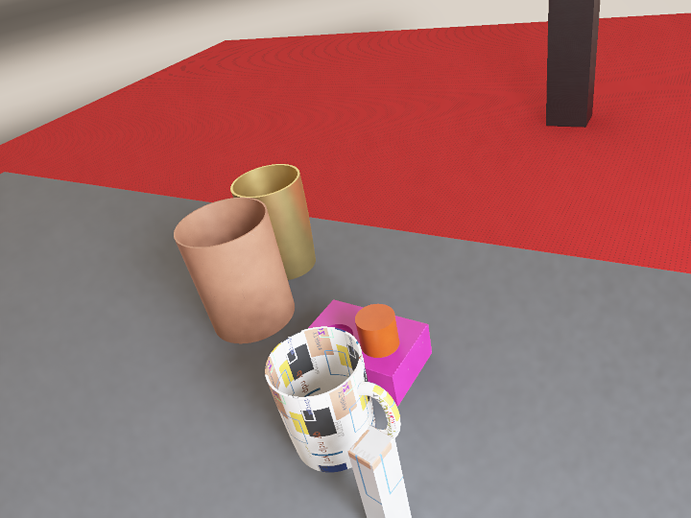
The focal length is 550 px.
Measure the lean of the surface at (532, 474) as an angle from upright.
About 90°
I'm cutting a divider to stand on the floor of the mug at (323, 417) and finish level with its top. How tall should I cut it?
About 8.5 centimeters
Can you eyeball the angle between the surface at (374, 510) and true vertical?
About 0°
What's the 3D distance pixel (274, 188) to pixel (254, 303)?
About 18.0 centimeters
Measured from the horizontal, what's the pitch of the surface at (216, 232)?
About 89°
